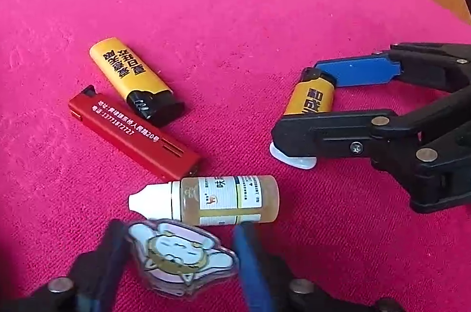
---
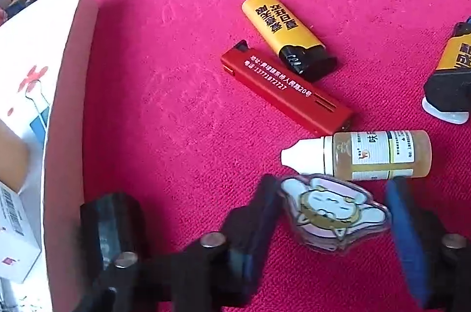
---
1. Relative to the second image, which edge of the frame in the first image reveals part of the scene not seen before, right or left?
right
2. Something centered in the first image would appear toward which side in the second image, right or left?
right
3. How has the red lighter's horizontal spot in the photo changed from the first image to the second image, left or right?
right
